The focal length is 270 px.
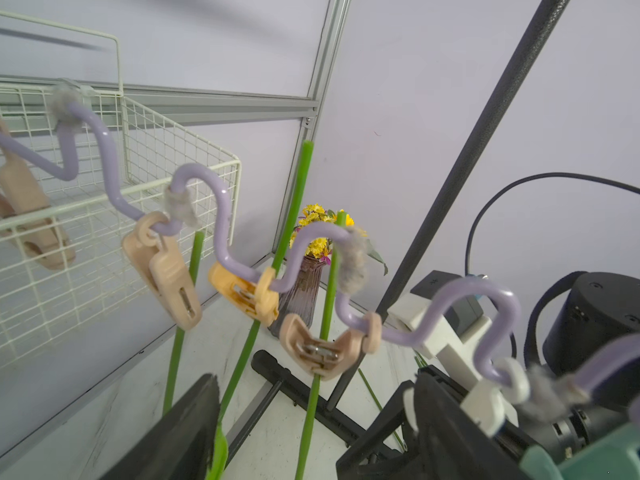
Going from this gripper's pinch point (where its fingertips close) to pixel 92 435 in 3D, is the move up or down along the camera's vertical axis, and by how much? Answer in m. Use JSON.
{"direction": "down", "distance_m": 0.196}

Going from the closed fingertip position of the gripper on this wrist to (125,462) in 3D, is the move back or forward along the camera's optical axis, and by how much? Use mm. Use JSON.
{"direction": "back", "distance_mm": 38}

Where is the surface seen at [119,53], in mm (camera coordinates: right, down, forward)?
(-179, -156, 237)

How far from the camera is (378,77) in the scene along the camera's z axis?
0.55m

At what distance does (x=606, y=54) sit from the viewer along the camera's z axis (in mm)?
409

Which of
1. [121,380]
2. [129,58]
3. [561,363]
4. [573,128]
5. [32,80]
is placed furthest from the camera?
[573,128]

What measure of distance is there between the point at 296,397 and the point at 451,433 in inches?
17.83

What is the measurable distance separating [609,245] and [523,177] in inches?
7.26

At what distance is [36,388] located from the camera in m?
0.34

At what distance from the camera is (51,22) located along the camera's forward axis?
0.20 m

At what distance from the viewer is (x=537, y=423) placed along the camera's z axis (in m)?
0.18

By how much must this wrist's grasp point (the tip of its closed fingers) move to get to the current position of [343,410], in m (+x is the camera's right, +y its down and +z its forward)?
(0.041, 0.238, 0.394)

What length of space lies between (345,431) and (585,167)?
0.59 meters

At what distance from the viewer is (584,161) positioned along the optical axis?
463 millimetres

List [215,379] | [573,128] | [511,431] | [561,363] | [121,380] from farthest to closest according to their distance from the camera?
[573,128]
[121,380]
[561,363]
[511,431]
[215,379]

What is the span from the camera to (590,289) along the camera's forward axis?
0.18 meters

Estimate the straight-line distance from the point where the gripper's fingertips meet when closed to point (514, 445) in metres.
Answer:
0.14

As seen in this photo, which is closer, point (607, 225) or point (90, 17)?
point (90, 17)

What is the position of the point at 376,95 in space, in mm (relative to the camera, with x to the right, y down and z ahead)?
(120, -287, 569)

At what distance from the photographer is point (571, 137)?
460 millimetres

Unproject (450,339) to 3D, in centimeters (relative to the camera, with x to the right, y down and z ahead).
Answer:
(7.8, 5.6, 16.4)

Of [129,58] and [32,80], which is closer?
[32,80]

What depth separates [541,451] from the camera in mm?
144

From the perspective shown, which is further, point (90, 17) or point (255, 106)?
point (255, 106)

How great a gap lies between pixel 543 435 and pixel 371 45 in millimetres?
608

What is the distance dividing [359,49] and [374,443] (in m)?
0.62

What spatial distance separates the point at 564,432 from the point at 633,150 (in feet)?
1.64
